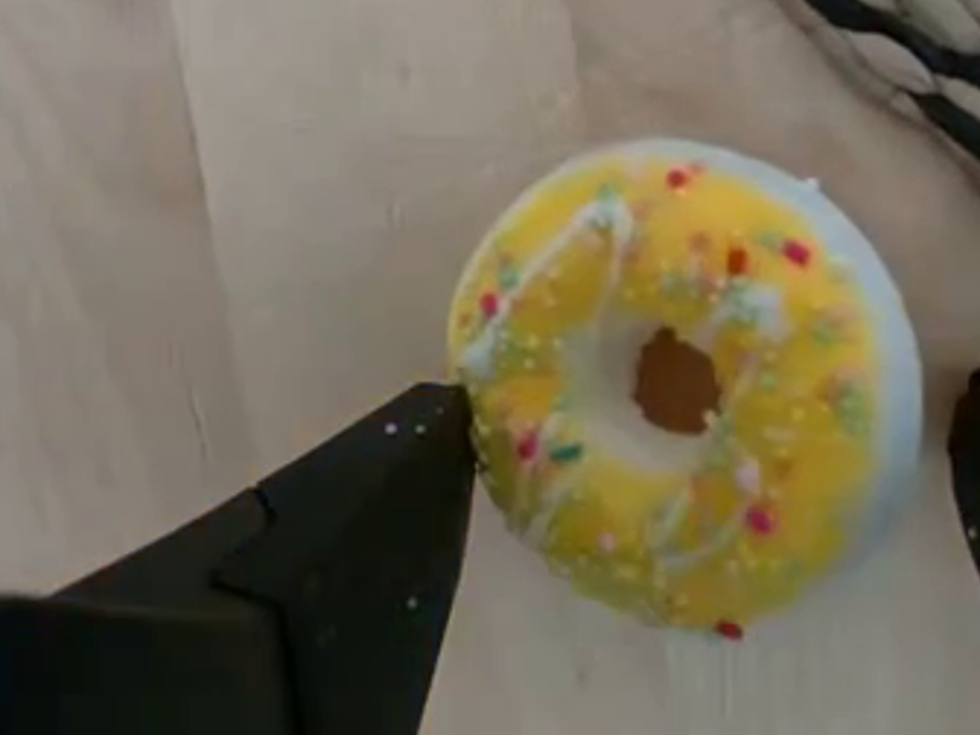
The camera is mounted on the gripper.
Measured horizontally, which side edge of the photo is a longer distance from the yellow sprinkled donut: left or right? Left
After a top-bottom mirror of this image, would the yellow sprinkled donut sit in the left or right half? Right
